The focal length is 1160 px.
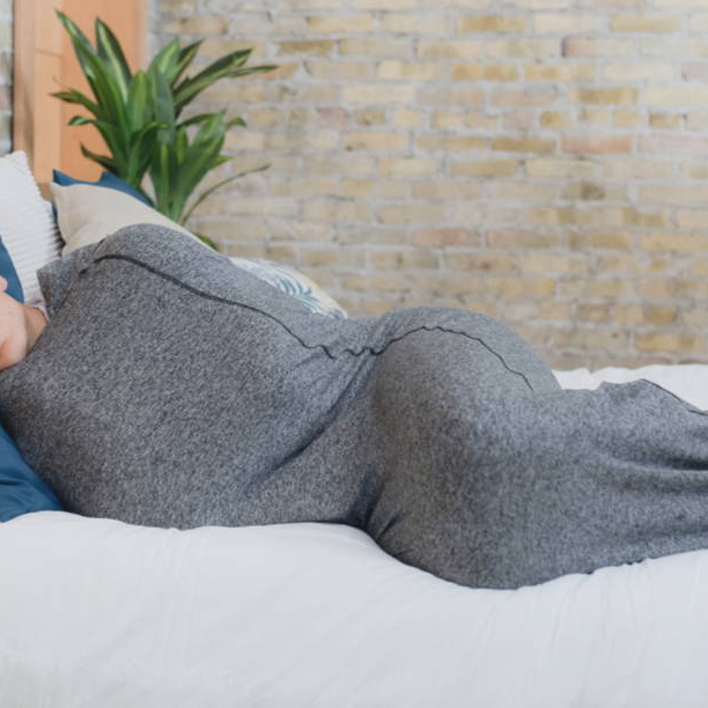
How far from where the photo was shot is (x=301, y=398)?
1.73m

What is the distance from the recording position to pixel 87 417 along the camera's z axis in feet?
5.50

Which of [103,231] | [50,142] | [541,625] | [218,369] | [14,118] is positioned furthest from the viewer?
[50,142]

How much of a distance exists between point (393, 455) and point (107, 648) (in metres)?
0.47

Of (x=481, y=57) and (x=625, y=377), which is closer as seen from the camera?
(x=625, y=377)

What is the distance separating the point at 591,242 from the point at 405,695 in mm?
3031

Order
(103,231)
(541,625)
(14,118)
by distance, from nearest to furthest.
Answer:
(541,625) → (103,231) → (14,118)

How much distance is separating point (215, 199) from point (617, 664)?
10.5 ft

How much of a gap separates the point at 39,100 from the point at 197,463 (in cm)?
262

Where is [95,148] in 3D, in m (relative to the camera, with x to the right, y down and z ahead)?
(-0.90, -0.71, 3.99)

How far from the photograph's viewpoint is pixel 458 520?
1.49 meters

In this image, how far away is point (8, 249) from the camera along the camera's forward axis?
7.50ft

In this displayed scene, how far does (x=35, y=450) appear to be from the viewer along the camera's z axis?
172 centimetres

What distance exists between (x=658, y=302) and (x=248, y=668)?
122 inches

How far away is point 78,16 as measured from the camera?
4134 millimetres

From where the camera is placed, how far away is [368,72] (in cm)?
421

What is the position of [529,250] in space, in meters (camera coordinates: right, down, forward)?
(0.63, -0.38, 4.23)

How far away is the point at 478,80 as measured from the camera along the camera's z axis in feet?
13.7

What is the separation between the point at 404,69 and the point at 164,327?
8.79ft

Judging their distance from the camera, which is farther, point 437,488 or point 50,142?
point 50,142

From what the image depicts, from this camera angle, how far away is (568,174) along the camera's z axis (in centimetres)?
418

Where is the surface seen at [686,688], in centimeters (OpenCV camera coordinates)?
(39, 39, 139)

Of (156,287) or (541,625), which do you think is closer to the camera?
(541,625)
